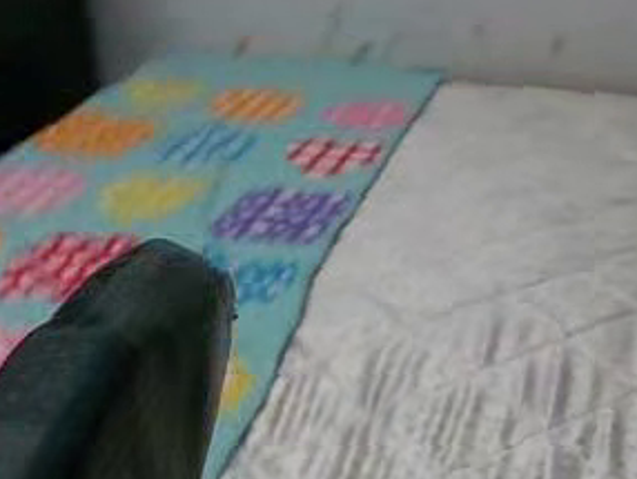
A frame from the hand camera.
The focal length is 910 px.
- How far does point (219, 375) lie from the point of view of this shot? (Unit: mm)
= 103
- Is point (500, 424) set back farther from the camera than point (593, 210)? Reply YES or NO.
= NO
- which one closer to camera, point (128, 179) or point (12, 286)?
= point (12, 286)
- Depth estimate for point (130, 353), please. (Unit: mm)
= 77
